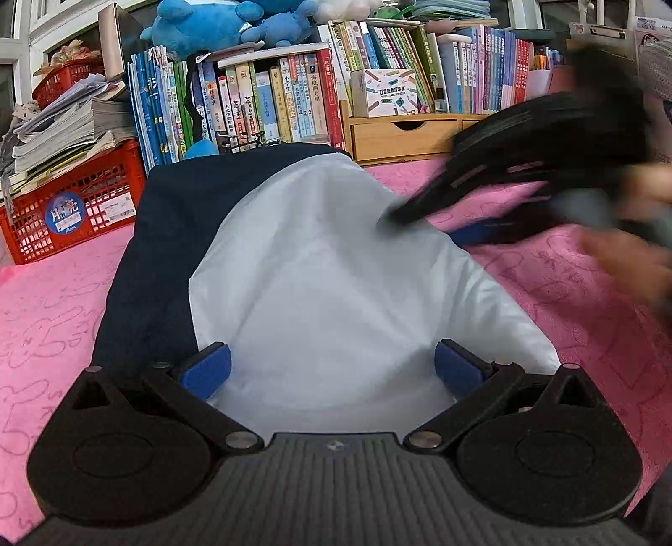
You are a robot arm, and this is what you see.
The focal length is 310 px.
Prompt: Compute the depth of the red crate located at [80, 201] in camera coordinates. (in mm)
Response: 403 mm

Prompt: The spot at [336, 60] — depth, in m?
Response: 0.505 m

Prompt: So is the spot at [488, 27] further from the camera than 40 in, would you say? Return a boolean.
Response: False

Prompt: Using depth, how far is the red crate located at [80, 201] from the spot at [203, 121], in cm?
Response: 26.2 cm

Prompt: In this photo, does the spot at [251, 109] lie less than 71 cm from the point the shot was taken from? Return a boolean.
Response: True

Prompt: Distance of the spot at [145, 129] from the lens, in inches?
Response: 16.1 in

